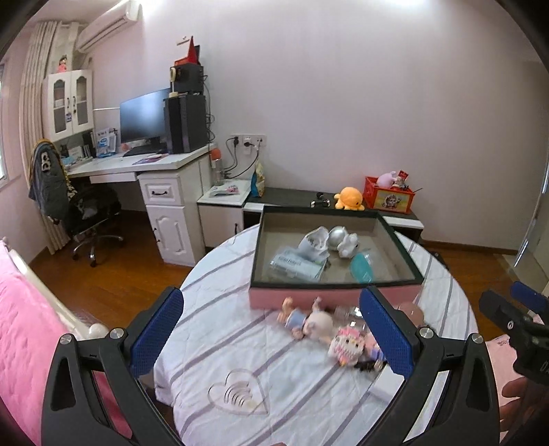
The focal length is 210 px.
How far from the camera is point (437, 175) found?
1309 millimetres

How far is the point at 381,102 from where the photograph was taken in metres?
1.153

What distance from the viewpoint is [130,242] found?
1.552 meters

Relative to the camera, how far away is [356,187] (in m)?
1.478

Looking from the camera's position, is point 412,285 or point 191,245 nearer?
point 412,285

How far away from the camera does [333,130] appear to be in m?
1.311

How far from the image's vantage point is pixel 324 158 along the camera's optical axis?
1.416 meters

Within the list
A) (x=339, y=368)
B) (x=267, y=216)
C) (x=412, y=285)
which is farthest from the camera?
(x=267, y=216)

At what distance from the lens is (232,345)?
245mm

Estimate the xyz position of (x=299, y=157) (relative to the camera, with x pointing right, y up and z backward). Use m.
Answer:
(0.176, 0.460, -1.438)

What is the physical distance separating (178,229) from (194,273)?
0.957 meters

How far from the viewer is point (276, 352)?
240 mm

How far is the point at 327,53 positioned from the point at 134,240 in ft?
6.932

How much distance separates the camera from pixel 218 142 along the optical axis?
1450 millimetres

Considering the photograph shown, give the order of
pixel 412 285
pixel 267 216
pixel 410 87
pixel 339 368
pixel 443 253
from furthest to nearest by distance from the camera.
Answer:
pixel 443 253 > pixel 410 87 > pixel 267 216 > pixel 412 285 > pixel 339 368

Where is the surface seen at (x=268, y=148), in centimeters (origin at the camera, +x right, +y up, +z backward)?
(-3.9, 52.3, -143.7)

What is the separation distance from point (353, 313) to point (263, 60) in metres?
1.495

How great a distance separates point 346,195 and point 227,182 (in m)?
0.819

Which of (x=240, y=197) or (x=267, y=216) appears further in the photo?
(x=240, y=197)

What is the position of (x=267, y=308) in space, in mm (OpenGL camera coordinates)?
(-10, -128, -303)

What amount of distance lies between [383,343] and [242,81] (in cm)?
155.0

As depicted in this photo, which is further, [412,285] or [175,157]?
[175,157]

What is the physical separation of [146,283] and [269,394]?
1339 millimetres
